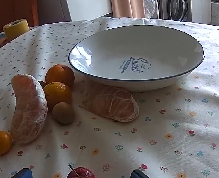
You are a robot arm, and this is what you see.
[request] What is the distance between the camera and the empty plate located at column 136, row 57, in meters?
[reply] 0.361 m
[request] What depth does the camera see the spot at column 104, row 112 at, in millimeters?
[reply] 249 mm
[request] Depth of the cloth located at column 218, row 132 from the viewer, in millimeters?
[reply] 209 mm
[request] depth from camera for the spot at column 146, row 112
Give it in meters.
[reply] 0.251 m
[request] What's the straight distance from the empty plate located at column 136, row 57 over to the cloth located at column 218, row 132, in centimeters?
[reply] 19.4 cm
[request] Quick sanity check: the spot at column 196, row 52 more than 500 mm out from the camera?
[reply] no
